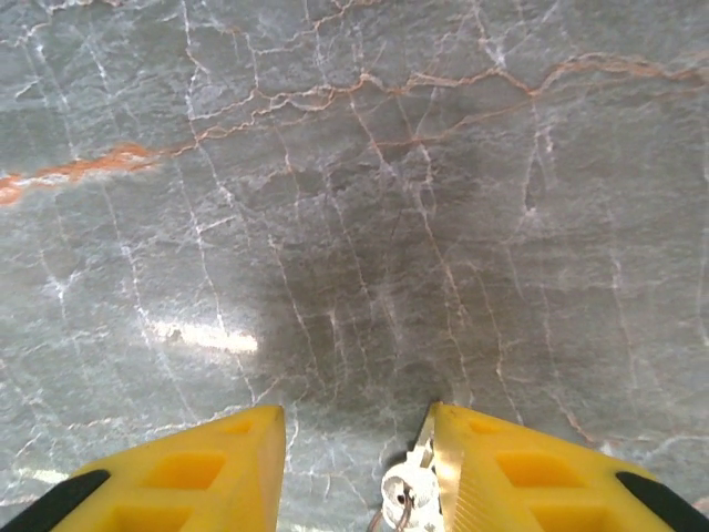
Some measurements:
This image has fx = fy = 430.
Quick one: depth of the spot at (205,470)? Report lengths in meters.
0.072 meters
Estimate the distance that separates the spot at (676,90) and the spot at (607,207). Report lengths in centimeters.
2.4 centimeters
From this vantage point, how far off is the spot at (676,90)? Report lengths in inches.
3.2 inches
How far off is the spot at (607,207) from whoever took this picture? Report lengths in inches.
3.4 inches
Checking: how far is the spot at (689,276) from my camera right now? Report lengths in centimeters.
8.9 centimeters
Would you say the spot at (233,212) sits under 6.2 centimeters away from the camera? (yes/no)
no
